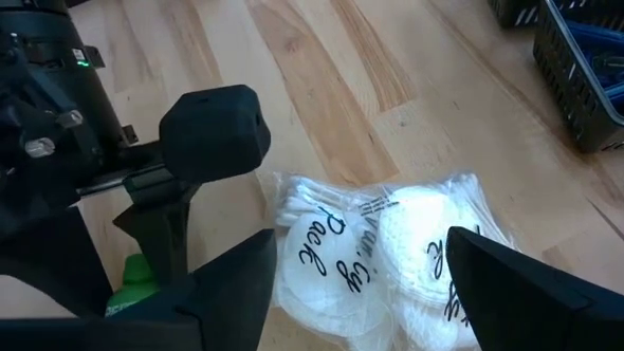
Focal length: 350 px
The green bottle at (140, 285) is the destination. Which way should the black basket at (605, 131) be pushed: left or right?

Left

With respect to the picture, does the black basket at (605, 131) head down or up to reach the green bottle at (140, 285)?

Down

